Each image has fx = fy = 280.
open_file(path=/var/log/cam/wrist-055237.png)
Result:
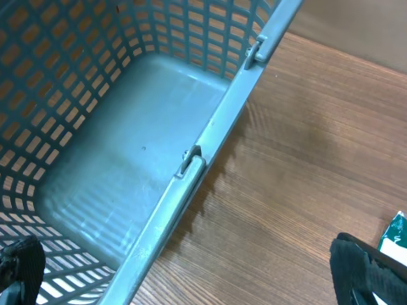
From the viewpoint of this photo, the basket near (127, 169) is 0.445 meters away.
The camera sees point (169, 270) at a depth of 0.420 meters.
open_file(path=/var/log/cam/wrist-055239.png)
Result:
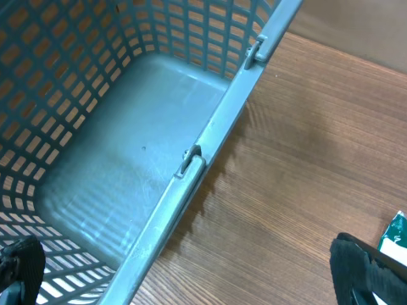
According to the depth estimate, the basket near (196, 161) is 0.175 meters from the camera.
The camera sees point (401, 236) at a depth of 0.415 meters.
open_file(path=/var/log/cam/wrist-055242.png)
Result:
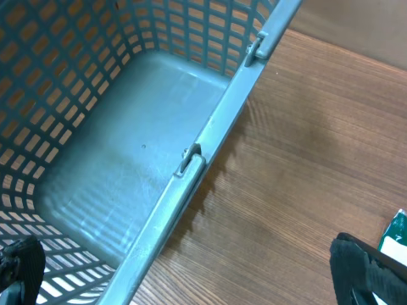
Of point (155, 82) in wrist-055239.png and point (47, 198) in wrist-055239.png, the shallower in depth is point (47, 198) in wrist-055239.png.
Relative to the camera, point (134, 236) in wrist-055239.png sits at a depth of 0.411 meters.
